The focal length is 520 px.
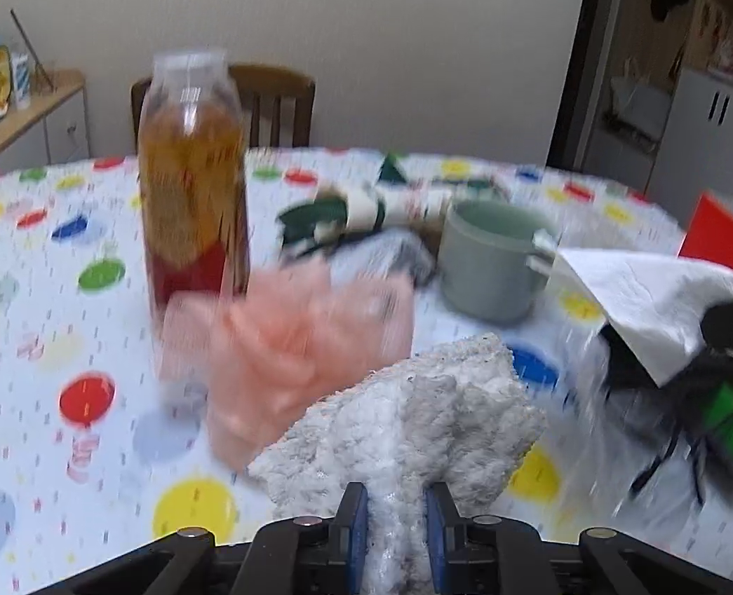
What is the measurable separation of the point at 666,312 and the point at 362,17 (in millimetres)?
1230

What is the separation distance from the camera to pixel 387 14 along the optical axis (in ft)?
3.89

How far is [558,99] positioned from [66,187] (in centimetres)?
131.6

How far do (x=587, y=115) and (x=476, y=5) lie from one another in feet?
6.94

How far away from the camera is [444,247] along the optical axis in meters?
0.38

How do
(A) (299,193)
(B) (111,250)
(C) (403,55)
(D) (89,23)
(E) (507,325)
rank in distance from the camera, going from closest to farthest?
1. (E) (507,325)
2. (B) (111,250)
3. (A) (299,193)
4. (D) (89,23)
5. (C) (403,55)

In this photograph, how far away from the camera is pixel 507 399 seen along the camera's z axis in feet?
0.53

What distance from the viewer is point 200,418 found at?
289 mm

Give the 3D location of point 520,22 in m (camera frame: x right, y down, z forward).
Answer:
(0.400, -0.762, 1.248)

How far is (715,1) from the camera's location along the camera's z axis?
1.96m

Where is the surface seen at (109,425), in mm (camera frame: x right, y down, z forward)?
(-153, 71, 276)

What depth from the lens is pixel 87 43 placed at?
3.437 ft

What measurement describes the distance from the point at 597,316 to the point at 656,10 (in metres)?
3.21

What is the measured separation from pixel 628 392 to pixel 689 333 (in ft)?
0.46

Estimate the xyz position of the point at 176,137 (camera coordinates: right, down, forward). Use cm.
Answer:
(-10.6, -9.2, 27.2)

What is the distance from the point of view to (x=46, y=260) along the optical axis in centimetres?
42.7

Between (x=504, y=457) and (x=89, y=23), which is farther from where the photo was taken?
(x=89, y=23)

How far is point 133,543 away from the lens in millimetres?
215

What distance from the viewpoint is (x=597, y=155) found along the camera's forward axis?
299.0 centimetres

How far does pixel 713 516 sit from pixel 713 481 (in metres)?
0.03

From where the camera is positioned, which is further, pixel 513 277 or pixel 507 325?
pixel 507 325

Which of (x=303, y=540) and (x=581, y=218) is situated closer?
(x=303, y=540)

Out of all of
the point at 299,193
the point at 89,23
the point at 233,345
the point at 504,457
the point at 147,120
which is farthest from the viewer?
the point at 89,23
